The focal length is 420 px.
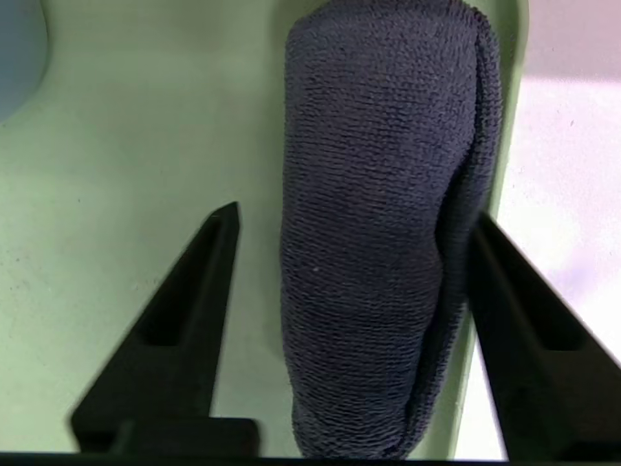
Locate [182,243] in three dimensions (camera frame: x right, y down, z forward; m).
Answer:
(-0.048, 0.004, 0.157)

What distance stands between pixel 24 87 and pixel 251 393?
135 millimetres

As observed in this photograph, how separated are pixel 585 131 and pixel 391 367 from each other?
109mm

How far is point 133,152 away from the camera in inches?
5.95

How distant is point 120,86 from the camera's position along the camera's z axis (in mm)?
147

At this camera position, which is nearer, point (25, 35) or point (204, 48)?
point (25, 35)

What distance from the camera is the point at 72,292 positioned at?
0.533 ft

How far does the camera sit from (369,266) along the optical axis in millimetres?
109

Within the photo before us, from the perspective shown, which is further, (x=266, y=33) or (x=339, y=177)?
(x=266, y=33)

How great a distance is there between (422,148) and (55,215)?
13.5cm

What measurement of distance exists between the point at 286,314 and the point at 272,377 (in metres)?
0.052

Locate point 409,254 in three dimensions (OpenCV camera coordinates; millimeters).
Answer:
(25, 5, 108)

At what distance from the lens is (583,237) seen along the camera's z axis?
0.509 ft

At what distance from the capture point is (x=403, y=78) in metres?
0.100

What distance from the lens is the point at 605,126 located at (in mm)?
148

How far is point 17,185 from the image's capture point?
155 millimetres

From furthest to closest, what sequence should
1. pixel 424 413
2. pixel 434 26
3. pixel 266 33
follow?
pixel 266 33
pixel 424 413
pixel 434 26

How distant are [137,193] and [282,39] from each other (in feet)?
0.246

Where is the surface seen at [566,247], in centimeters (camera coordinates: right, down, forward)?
(9.5, 0.5, 15.6)

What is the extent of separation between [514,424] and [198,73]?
0.139 meters

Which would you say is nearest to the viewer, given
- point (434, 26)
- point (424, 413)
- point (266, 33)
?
point (434, 26)

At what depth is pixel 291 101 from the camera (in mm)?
120

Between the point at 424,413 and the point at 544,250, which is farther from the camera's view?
the point at 544,250
